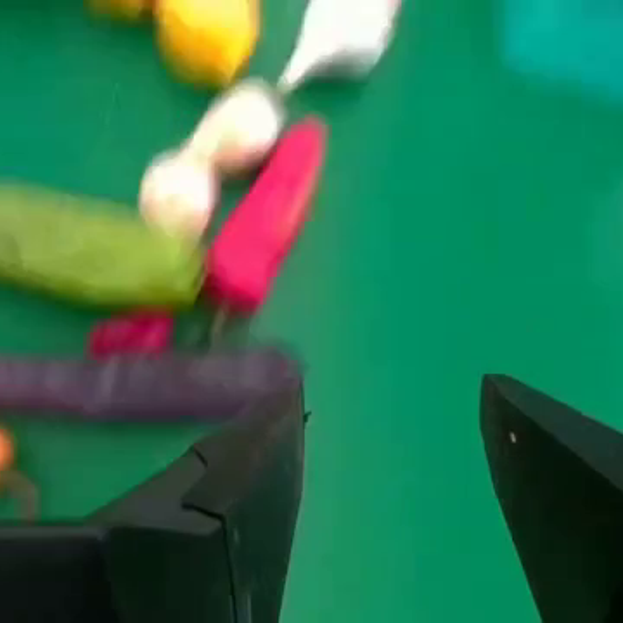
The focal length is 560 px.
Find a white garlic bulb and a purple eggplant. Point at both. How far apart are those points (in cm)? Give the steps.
White garlic bulb: at (180, 179), depth ≈ 27.5 cm
Purple eggplant: at (177, 386), depth ≈ 24.5 cm
Offset across the image ≈ 9.8 cm
Depth offset = 27.5 - 24.5 = 3.0 cm
Straight-line distance = √(offset across the image² + depth offset²) = √(9.8² + 3.0²) = 10.2 cm
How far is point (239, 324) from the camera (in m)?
0.291
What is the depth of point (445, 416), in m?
0.315
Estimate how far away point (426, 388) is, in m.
0.316
